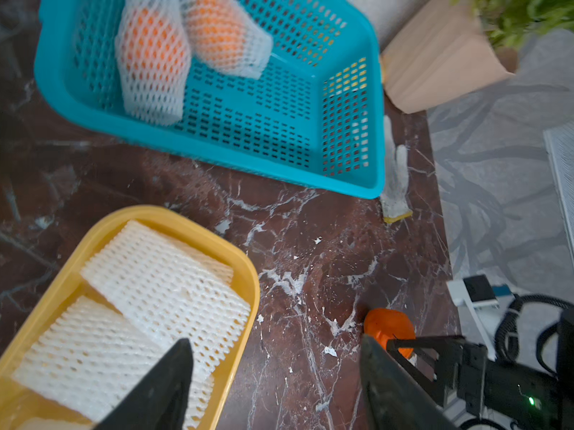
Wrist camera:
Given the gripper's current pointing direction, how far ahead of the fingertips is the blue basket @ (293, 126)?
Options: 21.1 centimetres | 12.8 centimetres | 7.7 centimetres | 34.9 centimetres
34.9 centimetres
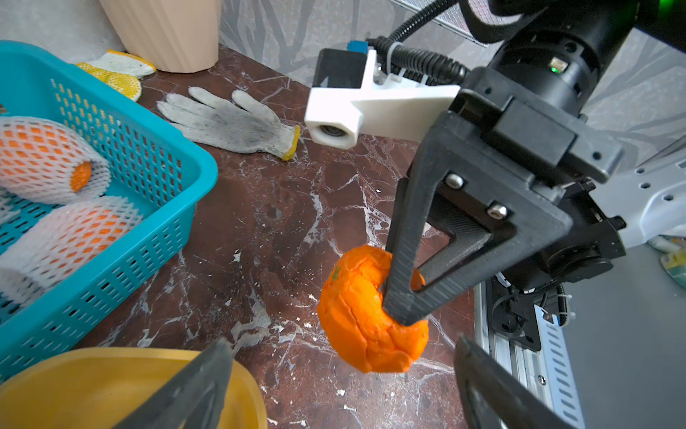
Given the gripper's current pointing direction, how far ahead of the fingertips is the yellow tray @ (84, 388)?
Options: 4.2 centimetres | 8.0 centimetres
4.2 centimetres
